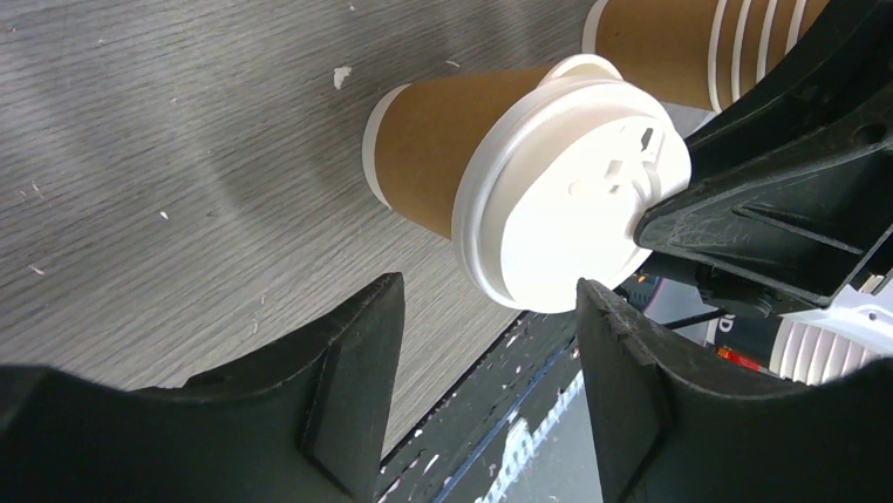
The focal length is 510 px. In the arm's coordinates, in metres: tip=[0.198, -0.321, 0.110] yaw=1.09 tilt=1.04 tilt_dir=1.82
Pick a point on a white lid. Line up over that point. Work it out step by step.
White lid: at (564, 181)
Where the gripper would land: (307, 231)
Error right in the image ≈ 0.020 m
Error up in the image ≈ 0.029 m
Image right, in the arm's axes = (cos(yaw), sin(yaw)) = (cos(1.09), sin(1.09)) = (0.462, 0.887)
Image up, in the arm's axes = (-sin(yaw), cos(yaw)) = (-0.887, 0.462)
Move = error right * image right + error up * image up = 0.020 * (0.462, 0.887) + 0.029 * (-0.887, 0.462) = (-0.016, 0.031) m
Target = tip + move = (0.198, -0.321) + (-0.016, 0.031) = (0.182, -0.290) m
Length of the move = sqrt((-0.016)^2 + 0.031^2) = 0.035 m
Lined up already (within 0.02 m)? 0.035 >= 0.02, so no
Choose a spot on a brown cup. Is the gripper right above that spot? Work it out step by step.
Brown cup: at (443, 113)
Where the gripper would land: (307, 231)
Error right in the image ≈ 0.025 m
Error up in the image ≈ 0.048 m
Image right, in the arm's axes = (cos(yaw), sin(yaw)) = (cos(1.09), sin(1.09)) = (0.462, 0.887)
Image up, in the arm's axes = (-sin(yaw), cos(yaw)) = (-0.887, 0.462)
Move = error right * image right + error up * image up = 0.025 * (0.462, 0.887) + 0.048 * (-0.887, 0.462) = (-0.031, 0.044) m
Target = tip + move = (0.198, -0.321) + (-0.031, 0.044) = (0.167, -0.277) m
Length of the move = sqrt((-0.031)^2 + 0.044^2) = 0.054 m
Lined up (within 0.02 m)? 0.054 >= 0.02, so no
